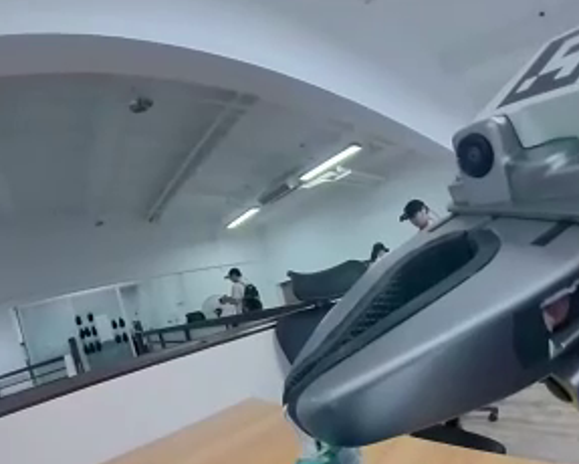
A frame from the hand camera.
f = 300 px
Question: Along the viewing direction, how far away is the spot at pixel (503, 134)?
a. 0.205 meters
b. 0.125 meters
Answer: b.

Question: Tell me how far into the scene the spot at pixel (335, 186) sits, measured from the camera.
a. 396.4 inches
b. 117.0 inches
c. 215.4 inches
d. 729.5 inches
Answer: c.

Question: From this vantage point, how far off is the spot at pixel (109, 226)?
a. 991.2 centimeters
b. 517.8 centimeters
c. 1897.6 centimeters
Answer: b.

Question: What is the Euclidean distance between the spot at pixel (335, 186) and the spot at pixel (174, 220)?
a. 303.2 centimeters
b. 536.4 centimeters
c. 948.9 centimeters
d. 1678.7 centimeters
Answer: a.

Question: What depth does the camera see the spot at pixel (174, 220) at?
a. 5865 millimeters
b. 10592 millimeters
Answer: a.

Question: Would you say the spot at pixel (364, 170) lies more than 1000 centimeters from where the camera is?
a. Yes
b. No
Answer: b.

